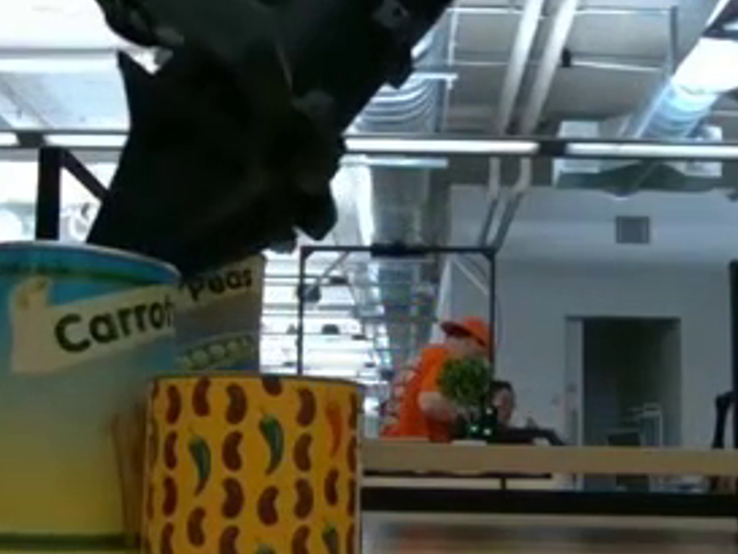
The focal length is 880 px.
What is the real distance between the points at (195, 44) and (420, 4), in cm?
11.4
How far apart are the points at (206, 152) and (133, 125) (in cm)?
2.4
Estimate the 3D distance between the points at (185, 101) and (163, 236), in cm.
4.5
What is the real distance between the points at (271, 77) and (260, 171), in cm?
4.8
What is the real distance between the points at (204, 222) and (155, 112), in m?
0.038
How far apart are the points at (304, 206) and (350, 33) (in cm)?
11.8
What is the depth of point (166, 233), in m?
0.293
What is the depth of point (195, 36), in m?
0.233
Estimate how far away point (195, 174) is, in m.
0.291
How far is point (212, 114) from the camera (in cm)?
27.2
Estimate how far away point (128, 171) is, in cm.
29.2
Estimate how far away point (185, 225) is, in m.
0.291
